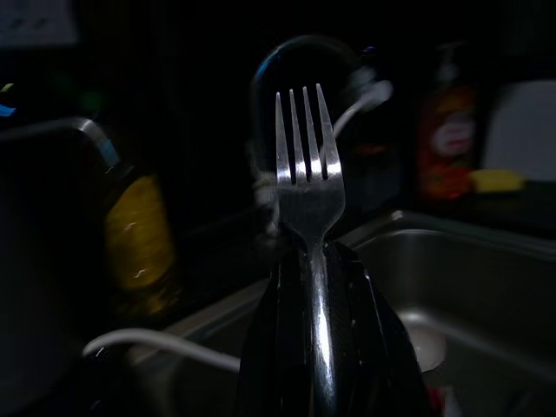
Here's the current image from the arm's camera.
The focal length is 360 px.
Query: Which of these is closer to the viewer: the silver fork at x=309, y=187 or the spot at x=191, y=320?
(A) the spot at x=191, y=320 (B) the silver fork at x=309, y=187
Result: B
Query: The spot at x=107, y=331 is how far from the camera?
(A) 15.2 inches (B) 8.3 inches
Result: A
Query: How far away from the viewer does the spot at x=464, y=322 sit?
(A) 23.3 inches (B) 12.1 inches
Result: A
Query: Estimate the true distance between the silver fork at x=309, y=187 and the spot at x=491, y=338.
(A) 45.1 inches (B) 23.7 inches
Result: B
